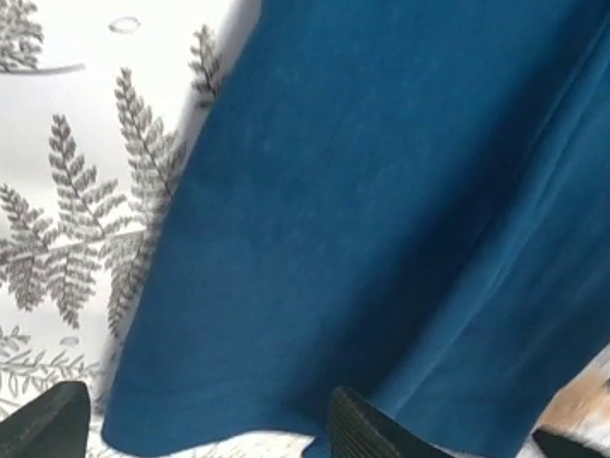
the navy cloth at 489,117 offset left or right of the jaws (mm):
right by 77
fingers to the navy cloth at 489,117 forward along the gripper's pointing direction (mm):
76
